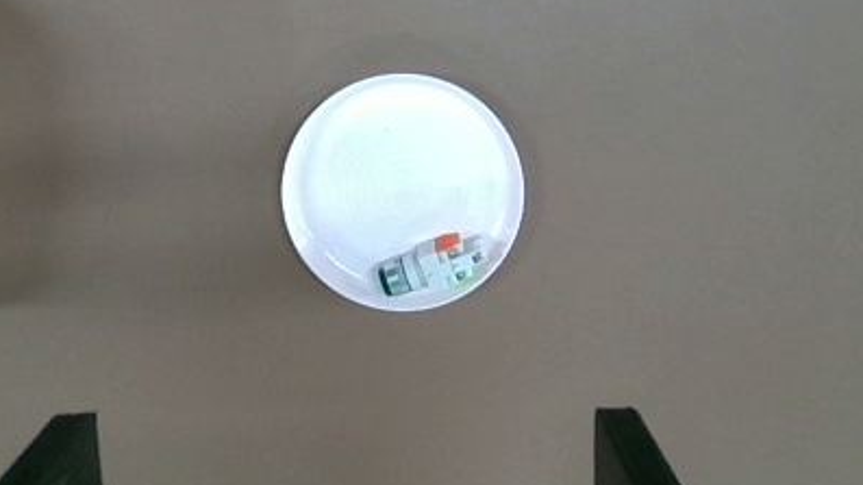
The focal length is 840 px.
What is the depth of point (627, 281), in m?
0.664
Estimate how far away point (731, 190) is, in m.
0.653
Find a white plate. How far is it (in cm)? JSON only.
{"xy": [401, 162], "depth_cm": 65.2}
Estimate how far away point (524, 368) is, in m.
0.675
